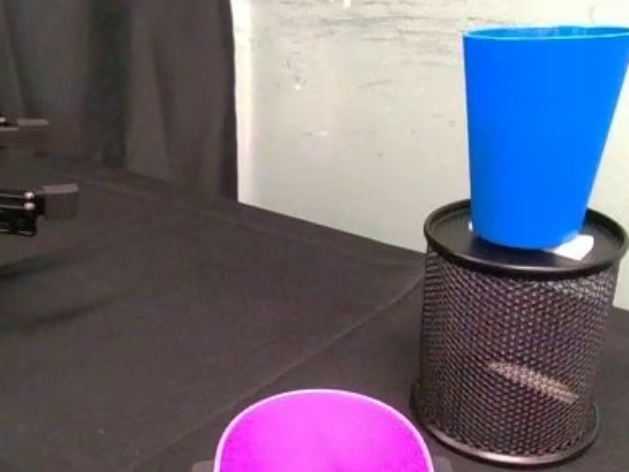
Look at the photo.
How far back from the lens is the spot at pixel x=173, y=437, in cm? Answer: roughly 29.8 cm
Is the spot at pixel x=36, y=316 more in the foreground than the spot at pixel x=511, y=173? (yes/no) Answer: no
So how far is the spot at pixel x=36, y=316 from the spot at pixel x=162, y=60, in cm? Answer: roughly 58.8 cm
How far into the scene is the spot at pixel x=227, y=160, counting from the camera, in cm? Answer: roughly 99.3 cm
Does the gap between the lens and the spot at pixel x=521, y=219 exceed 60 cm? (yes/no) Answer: no
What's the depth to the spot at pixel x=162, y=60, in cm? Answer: roughly 91.7 cm
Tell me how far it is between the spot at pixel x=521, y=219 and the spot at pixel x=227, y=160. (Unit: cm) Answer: roughly 77.4 cm
